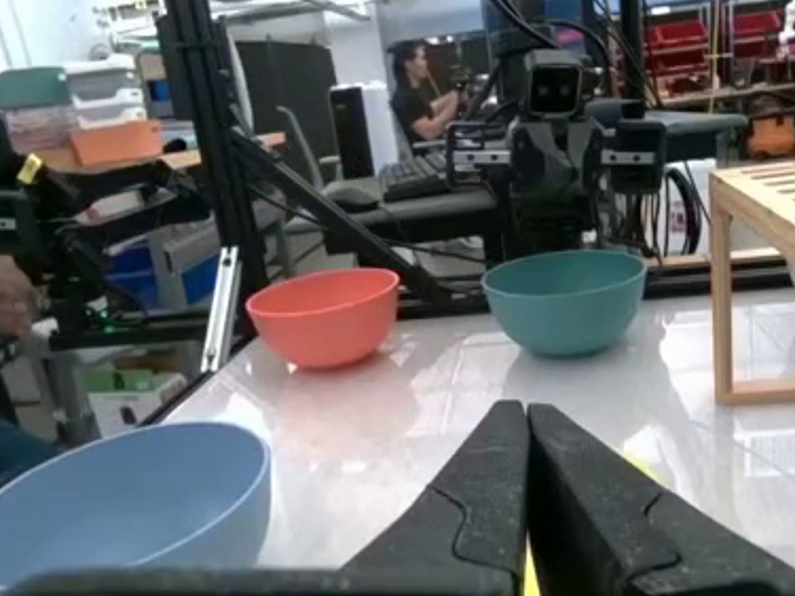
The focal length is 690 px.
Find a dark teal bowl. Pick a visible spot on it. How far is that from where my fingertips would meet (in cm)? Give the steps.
Where the fingertips would meet: pixel (527, 430), depth ~ 10.9 cm
Dark teal bowl: pixel (565, 296), depth ~ 57.4 cm
Ahead = object depth - fingertip depth = 57.4 - 10.9 = 46.5 cm
Right of the fingertips ~ 7.7 cm
Down from the fingertips ~ -3.2 cm
Straight-line distance = sqrt(ahead**2 + right**2 + down**2) = sqrt(46.5**2 + 7.7**2 + (-3.2)**2) = 47.2 cm
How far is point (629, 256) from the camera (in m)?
0.657
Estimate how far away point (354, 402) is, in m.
0.593
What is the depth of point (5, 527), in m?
0.356
